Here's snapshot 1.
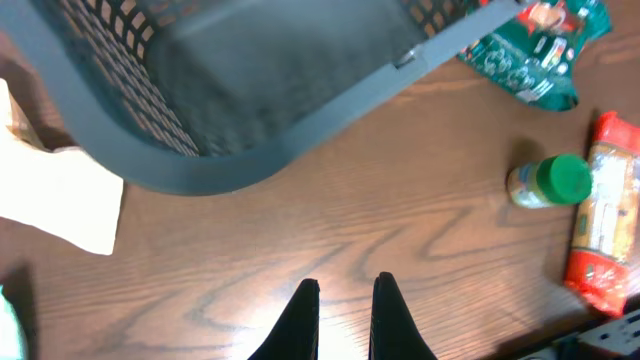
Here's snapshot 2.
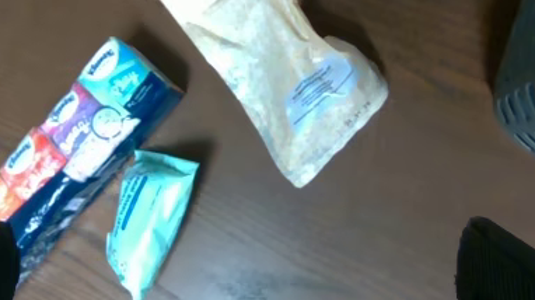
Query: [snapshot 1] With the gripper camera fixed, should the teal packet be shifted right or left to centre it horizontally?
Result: left
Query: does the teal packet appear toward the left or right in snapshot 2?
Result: left
